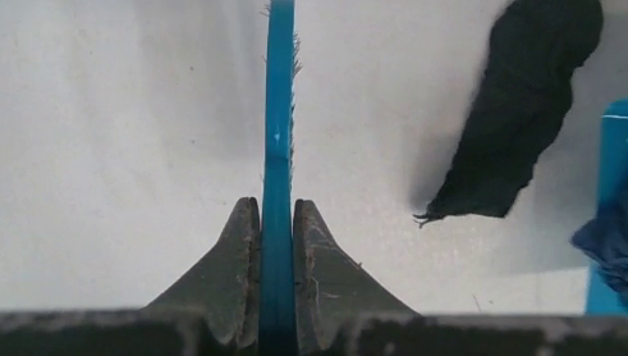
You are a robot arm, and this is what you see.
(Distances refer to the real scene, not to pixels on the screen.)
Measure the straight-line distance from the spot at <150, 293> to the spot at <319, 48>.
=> 16.3 cm
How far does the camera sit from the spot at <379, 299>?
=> 8.3 cm
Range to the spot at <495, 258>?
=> 30.6 cm
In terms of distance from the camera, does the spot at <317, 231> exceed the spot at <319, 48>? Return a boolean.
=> false
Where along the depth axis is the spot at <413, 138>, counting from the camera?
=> 28.6 cm
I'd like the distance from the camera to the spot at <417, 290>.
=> 31.0 cm
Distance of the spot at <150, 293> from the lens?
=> 30.6 cm
